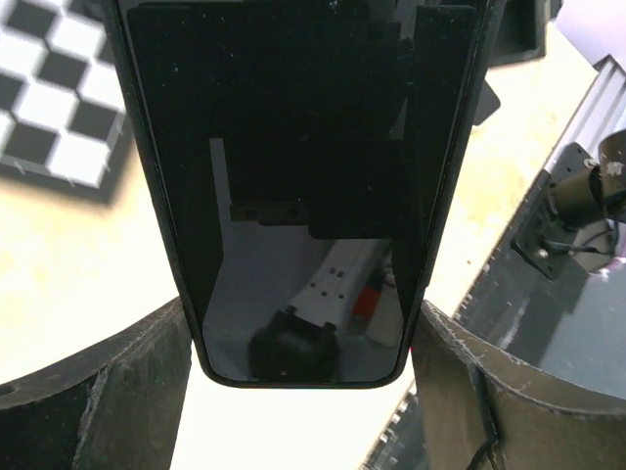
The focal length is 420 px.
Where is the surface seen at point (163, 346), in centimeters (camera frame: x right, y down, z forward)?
(-4.0, 3.0, 11.4)

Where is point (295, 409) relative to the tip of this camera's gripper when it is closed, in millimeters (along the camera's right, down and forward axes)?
(-11, 127, 218)

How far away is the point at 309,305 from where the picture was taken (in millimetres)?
121

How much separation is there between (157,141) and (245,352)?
0.07 meters

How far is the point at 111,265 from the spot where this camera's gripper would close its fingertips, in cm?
25.8

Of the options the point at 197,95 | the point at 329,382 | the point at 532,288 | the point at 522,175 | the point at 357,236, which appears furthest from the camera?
the point at 522,175

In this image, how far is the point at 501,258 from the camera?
0.48m

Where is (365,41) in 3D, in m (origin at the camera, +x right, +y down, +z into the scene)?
(0.010, -0.036, 0.077)

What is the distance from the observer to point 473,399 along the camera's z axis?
8.3 cm

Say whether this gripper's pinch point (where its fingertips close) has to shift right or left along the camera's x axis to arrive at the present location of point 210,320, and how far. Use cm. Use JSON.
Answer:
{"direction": "left", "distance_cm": 2.7}

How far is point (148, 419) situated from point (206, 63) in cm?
8.4

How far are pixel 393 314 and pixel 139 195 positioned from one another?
1.011 ft

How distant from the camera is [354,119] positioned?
0.09 m

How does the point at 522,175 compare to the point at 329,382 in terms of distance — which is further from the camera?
the point at 522,175

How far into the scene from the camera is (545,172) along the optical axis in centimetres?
53.2

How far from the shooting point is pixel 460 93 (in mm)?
83

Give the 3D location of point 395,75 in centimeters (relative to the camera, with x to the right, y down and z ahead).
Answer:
(1.6, -3.1, 8.1)

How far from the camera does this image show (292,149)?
91mm

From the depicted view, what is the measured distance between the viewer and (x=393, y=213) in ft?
0.33

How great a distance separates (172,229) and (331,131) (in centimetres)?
4.9

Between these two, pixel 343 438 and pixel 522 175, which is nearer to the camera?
pixel 343 438

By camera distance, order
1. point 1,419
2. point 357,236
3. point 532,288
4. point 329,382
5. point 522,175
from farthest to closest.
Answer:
point 522,175
point 532,288
point 329,382
point 357,236
point 1,419

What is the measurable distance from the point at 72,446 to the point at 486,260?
467 mm

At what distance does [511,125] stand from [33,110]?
52.3 centimetres

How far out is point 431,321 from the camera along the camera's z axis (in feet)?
0.39

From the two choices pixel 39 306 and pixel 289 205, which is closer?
pixel 289 205

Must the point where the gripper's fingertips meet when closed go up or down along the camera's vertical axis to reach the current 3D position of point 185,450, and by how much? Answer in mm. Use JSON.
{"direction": "down", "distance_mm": 145}
